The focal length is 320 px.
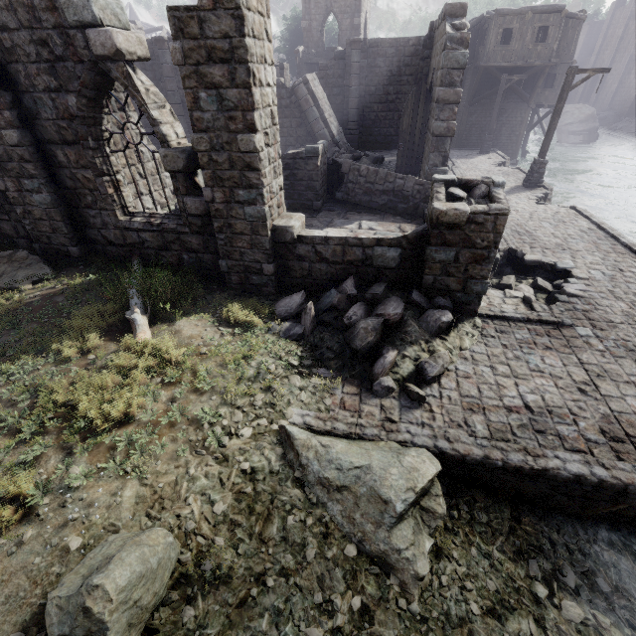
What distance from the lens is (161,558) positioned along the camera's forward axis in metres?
2.99

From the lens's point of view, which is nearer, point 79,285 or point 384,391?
point 384,391

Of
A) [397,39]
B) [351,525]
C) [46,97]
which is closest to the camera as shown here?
[351,525]

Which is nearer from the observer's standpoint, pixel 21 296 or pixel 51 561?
pixel 51 561

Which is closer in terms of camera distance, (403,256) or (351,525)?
(351,525)

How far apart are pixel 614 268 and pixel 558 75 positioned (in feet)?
87.2

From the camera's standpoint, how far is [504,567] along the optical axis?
160 inches

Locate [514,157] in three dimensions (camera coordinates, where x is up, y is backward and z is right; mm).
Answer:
(14494, -28719, 17725)

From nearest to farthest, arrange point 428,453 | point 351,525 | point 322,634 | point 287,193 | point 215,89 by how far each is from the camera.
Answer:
point 322,634 → point 351,525 → point 428,453 → point 215,89 → point 287,193

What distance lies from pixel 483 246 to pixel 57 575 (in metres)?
7.65

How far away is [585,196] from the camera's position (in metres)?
21.6

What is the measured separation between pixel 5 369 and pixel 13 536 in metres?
3.02

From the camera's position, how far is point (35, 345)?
571 centimetres

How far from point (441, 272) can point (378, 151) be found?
1843 cm

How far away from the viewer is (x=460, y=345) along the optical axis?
641 cm

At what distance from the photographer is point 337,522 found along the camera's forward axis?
390 cm

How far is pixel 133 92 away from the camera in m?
6.18

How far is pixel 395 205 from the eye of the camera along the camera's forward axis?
11.2 meters

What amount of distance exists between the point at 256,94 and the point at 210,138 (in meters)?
1.19

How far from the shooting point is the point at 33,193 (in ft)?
24.9

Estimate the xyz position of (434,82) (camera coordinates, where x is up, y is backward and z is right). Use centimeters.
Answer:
(911, -1233, 453)

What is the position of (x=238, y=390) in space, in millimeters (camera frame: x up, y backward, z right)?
(-1179, -5203, -1293)

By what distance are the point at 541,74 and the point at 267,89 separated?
95.8 ft
